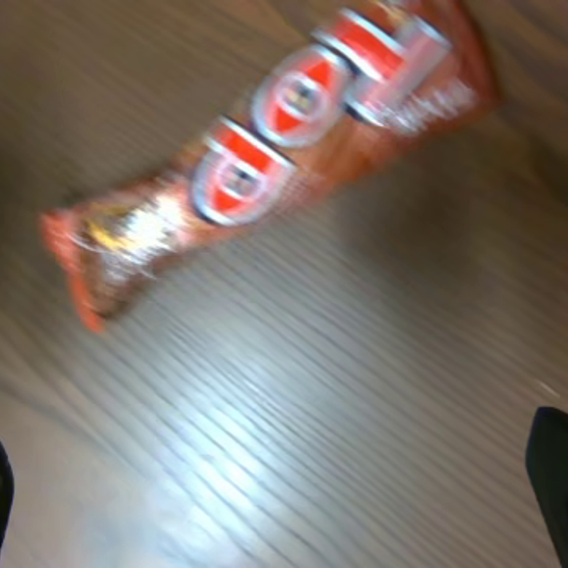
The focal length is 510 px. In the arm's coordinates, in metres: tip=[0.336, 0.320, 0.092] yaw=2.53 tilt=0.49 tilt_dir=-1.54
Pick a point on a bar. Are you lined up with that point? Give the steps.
Bar: pixel (273, 150)
Where the gripper would land: (335, 367)
Error right in the image ≈ -0.017 m
Error up in the image ≈ 0.075 m
Image right, in the arm's axes = (cos(yaw), sin(yaw)) = (cos(2.53), sin(2.53)) = (-0.819, 0.574)
Image up, in the arm's axes = (-sin(yaw), cos(yaw)) = (-0.574, -0.819)
Move = error right × image right + error up × image up = -0.017 × (-0.819, 0.574) + 0.075 × (-0.574, -0.819) = (-0.029, -0.071) m
New position = tip + move = (0.336, 0.320) + (-0.029, -0.071) = (0.307, 0.249) m
Distance to move = √((-0.029)² + (-0.071)²) = 0.077 m
Lined up (within 0.02 m)? 0.077 ≥ 0.02, so no
